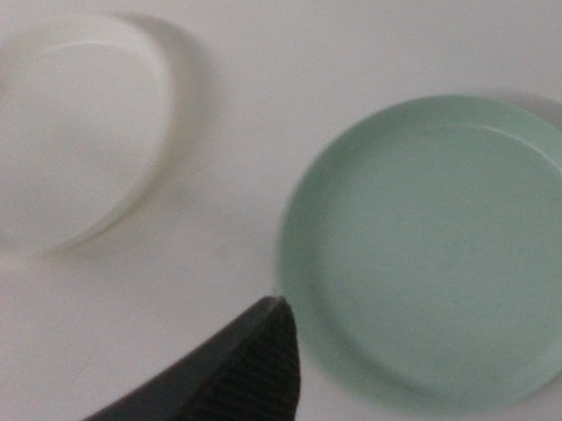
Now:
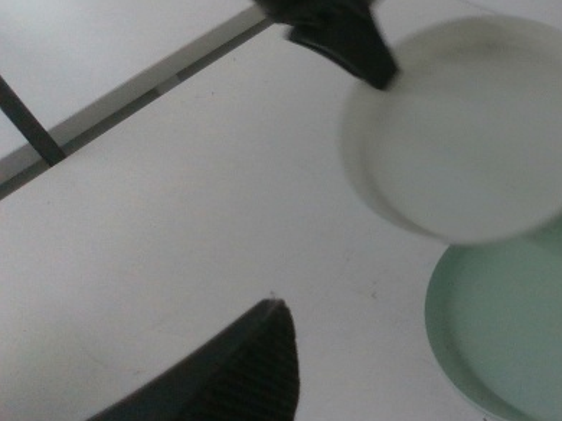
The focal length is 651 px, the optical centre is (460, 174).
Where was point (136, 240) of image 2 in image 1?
out of view
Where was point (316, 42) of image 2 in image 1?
moved
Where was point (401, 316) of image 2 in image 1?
[262, 278]
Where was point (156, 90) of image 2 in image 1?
out of view
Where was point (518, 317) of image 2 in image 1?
[405, 260]
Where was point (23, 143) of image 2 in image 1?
out of view
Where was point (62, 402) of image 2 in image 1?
out of view
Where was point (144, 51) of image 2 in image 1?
out of view
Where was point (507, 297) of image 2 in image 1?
[391, 235]
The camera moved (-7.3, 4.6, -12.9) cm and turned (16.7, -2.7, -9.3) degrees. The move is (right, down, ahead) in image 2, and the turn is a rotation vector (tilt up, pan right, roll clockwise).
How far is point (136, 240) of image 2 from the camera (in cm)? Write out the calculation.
In image 1: out of view, so can't triangulate
Depth ≈ 58.1 cm
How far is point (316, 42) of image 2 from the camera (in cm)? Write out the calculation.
In image 1: it moved, so can't triangulate
Depth ≈ 42.6 cm
